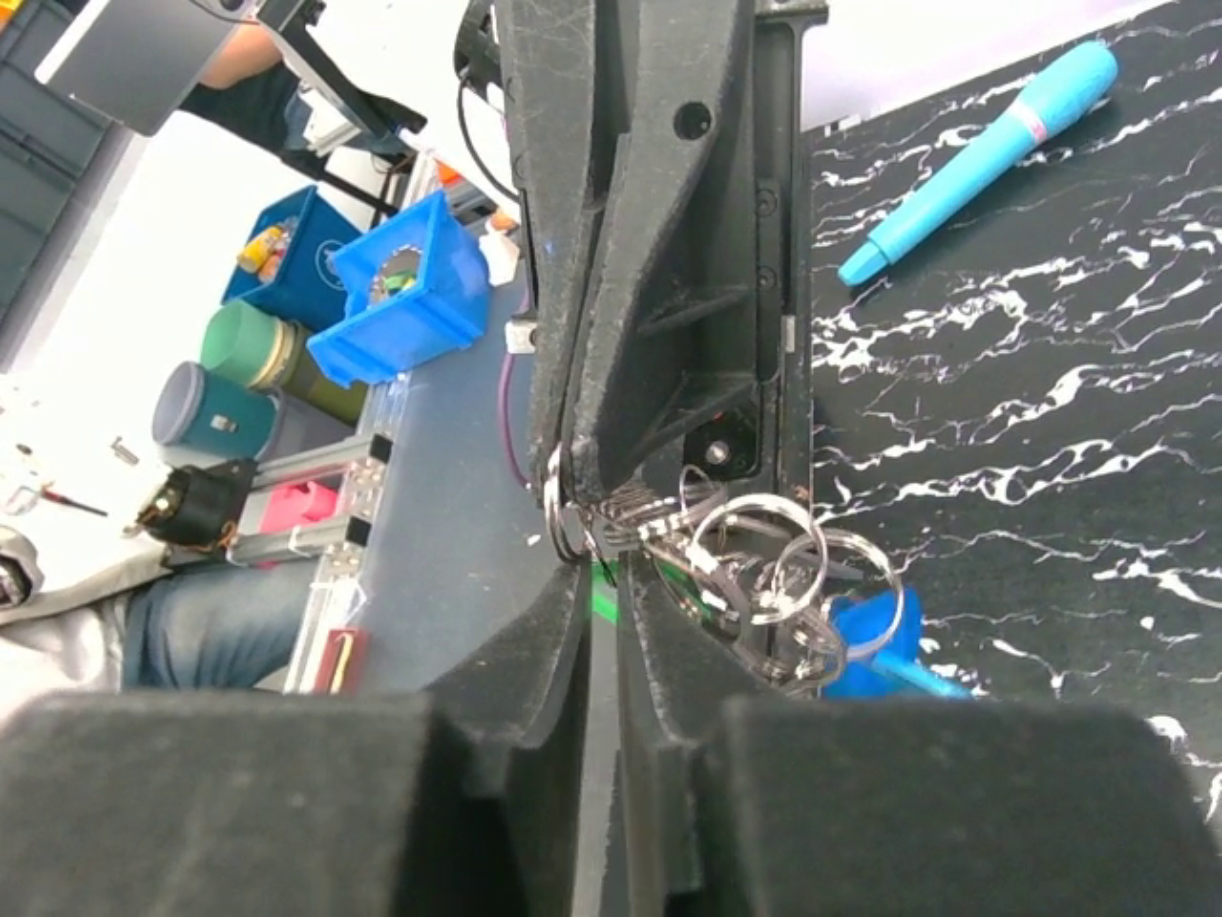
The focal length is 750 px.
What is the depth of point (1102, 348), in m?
0.486
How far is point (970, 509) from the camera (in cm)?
49.3
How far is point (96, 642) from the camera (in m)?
0.979
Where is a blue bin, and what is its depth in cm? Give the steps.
Location: (430, 319)
Edge pixels: (312, 351), (480, 253)
Size in pixels = √((480 - 312)² + (351 - 253)²) = 194 px
Actual size ≈ 24.2 cm
Depth = focal length · actual size / size in pixels = 750 · 24.2 / 194 = 93.6 cm
